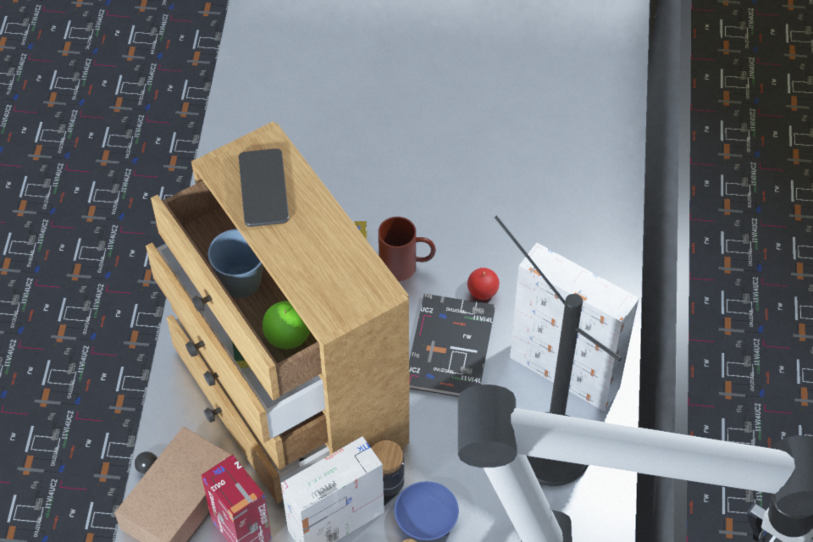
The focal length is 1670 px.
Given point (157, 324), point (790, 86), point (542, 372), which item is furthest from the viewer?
point (790, 86)

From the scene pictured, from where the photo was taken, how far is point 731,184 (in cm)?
434.0

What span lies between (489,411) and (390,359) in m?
0.428

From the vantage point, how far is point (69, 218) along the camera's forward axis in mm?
4286

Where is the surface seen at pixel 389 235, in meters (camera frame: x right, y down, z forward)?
(-0.031, -0.068, 3.139)

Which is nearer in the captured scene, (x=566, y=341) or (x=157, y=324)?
(x=566, y=341)

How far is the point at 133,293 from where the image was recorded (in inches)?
163.80

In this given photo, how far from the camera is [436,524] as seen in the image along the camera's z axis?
9.427ft

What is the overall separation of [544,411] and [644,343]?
0.442m

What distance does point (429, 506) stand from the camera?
2892 mm

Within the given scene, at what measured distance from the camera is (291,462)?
9.604 feet

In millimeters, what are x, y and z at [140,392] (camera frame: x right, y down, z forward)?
(-638, 291, 4005)

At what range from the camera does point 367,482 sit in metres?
2.756

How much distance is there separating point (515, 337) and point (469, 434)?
0.737 metres

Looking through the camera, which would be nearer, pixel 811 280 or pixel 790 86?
pixel 811 280

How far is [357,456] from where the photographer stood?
2743 millimetres

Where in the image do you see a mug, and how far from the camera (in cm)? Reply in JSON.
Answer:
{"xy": [401, 246], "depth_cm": 306.1}

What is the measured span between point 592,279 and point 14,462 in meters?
1.711
